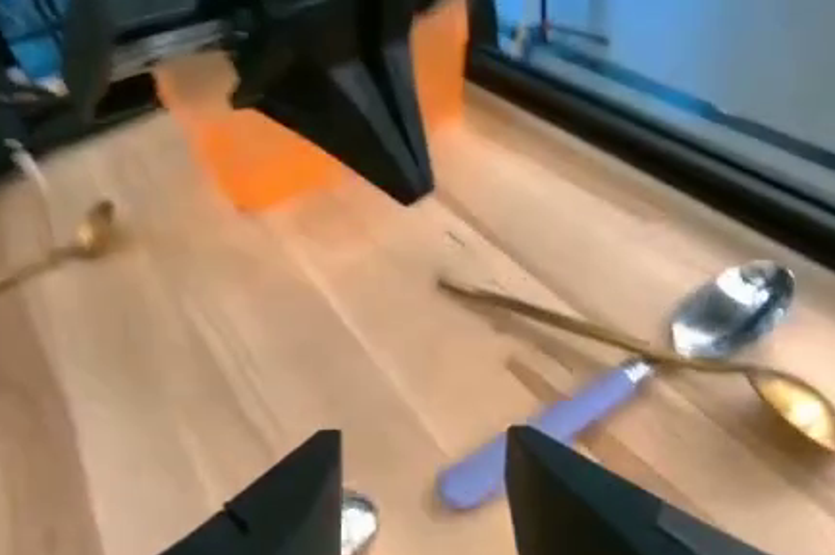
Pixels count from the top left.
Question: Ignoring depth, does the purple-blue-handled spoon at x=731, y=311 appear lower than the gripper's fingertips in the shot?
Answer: No

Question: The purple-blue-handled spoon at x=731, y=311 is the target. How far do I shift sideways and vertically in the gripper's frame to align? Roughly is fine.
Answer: 14 centimeters to the right and 2 centimeters down

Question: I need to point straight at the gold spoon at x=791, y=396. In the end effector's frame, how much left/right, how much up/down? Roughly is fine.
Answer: 14 centimeters to the right and 4 centimeters down

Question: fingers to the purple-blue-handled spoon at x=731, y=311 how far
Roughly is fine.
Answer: Approximately 21 centimeters

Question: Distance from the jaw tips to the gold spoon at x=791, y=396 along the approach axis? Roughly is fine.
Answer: Approximately 11 centimeters

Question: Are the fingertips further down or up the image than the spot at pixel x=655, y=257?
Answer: Down

